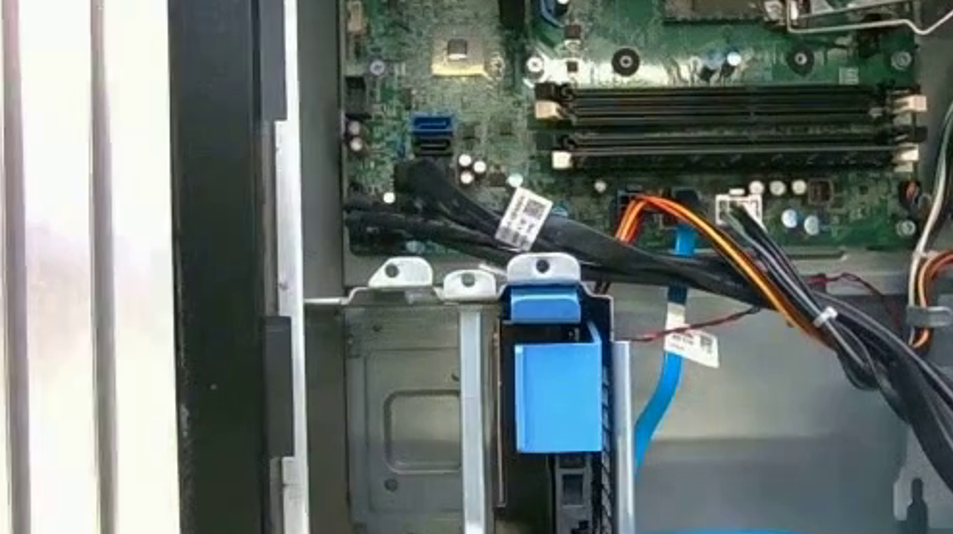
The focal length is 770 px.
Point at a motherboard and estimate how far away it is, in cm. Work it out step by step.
Position in the image: (579, 27)
Opposite edges: (344, 41), (915, 41)
Span in the image = 915 − 344 = 571 px
Real span ≈ 24.3 cm
Distance = focal length × real span ÷ span in the image = 770 × 24.3 ÷ 571 = 32.8 cm
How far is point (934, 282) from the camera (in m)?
0.305
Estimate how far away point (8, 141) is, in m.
0.342
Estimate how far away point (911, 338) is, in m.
0.308
